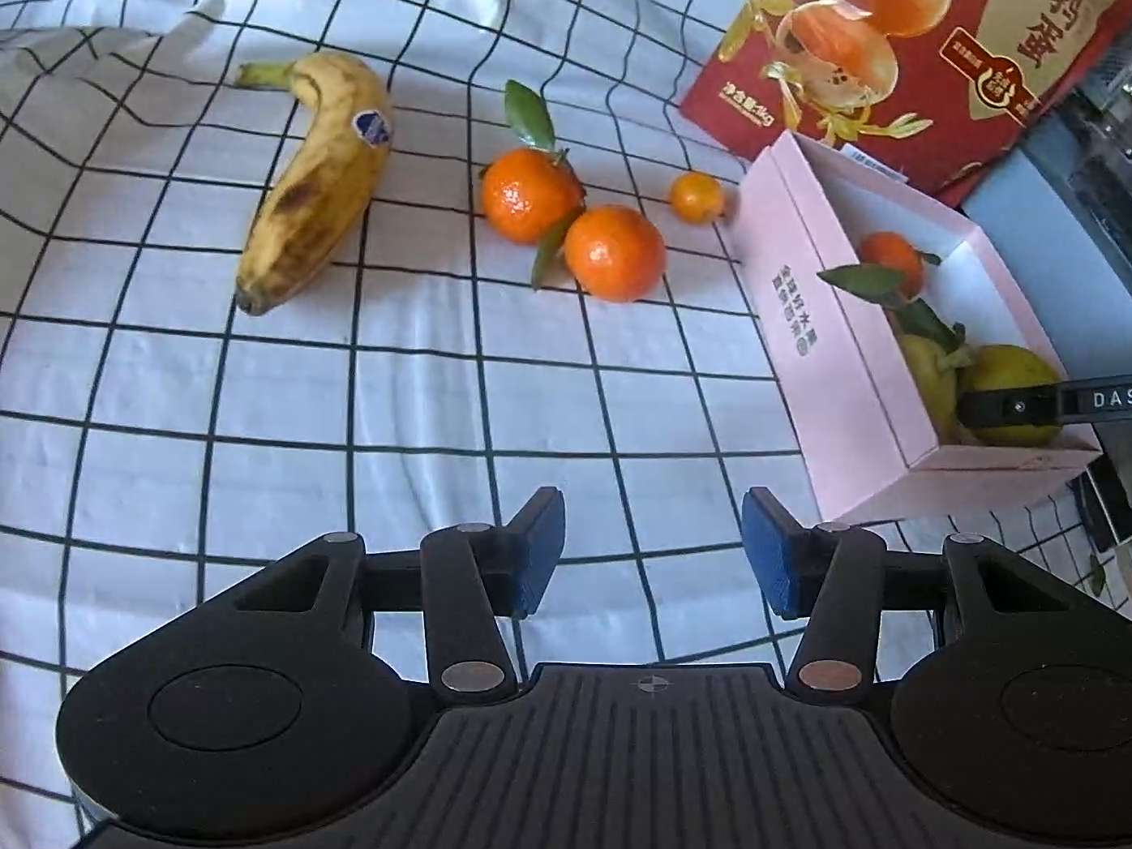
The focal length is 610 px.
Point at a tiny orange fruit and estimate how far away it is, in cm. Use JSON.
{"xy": [696, 196], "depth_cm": 31.7}
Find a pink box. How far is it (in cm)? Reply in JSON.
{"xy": [820, 338], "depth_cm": 26.6}
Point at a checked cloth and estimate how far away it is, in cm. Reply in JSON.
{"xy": [325, 387], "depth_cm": 18.1}
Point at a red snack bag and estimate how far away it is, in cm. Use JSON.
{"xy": [949, 6], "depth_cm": 31.2}
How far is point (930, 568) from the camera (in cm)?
8.6
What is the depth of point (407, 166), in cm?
25.9
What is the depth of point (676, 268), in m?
0.304
